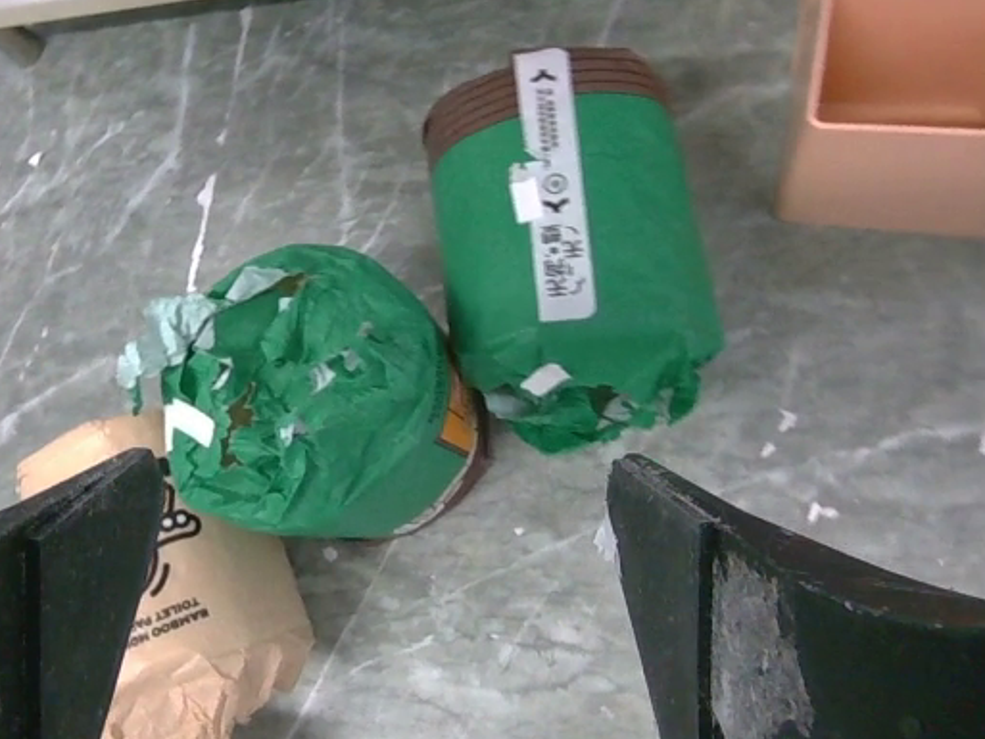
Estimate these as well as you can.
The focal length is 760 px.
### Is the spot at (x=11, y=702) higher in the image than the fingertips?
No.

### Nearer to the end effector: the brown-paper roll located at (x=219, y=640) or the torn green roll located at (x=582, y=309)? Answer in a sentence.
The jaws are nearer to one of the torn green roll located at (x=582, y=309) and the brown-paper roll located at (x=219, y=640), namely the torn green roll.

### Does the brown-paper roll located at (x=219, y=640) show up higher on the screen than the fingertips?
No.

